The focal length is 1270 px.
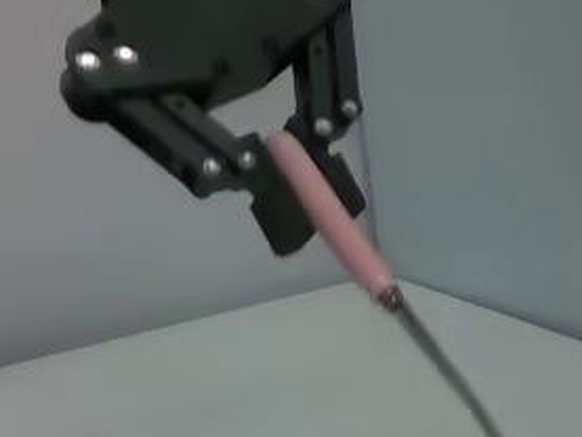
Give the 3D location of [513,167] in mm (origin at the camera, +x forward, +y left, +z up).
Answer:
(827, -145, 34)

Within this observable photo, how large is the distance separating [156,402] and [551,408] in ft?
0.80

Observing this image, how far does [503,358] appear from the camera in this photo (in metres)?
0.79

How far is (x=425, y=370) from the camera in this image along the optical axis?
78.5 centimetres

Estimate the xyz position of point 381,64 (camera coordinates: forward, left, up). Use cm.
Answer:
(94.9, -6.7, 11.4)

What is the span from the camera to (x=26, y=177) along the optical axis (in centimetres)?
90.0

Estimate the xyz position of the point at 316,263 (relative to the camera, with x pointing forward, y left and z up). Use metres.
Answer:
(1.003, -0.020, -0.035)

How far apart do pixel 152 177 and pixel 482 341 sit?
0.27m

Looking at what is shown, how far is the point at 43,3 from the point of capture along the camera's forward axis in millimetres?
888

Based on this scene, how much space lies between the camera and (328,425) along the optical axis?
0.71 metres

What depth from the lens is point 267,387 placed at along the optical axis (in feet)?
2.59

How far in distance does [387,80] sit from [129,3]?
60.4 centimetres

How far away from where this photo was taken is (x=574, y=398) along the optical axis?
710mm

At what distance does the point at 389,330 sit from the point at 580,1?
0.27 meters

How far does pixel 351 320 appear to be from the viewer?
911mm

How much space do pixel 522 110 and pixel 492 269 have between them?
0.415 ft

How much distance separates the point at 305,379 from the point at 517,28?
25.5 cm

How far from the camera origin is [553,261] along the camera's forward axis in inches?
31.93
